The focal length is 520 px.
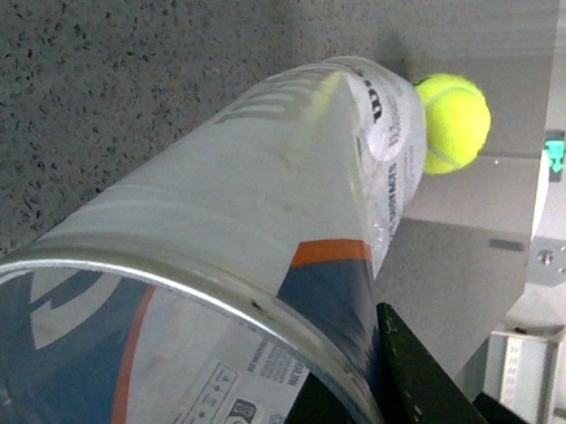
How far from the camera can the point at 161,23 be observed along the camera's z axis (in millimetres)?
189

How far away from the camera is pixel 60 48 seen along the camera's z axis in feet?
0.515

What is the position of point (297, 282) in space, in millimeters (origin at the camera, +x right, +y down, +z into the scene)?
(2, 10, 75)

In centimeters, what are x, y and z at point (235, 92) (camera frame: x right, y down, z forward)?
(-2.0, -5.2, 22.7)

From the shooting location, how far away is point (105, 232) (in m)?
0.072

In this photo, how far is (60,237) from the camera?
0.239 ft

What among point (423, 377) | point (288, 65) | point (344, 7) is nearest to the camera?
point (423, 377)

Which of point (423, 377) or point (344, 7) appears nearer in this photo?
point (423, 377)

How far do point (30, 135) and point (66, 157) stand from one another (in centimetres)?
1.3

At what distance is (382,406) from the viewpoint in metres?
0.075

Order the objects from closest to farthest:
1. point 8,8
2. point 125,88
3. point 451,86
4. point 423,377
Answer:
point 423,377
point 8,8
point 125,88
point 451,86

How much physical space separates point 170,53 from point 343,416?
0.525 feet

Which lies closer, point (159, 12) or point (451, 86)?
point (159, 12)

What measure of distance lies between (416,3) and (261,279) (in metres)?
0.374

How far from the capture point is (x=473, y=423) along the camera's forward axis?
0.220 ft

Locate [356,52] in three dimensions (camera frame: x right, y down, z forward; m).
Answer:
(0.045, -0.098, 0.316)

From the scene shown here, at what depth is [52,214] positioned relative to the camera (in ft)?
0.530

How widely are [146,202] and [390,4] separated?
1.043 feet

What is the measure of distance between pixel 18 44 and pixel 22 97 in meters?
0.014

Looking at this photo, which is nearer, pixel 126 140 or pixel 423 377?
pixel 423 377

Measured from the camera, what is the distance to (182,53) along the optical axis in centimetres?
19.9

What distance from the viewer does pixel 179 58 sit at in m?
0.198

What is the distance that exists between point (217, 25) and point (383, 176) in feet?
0.314
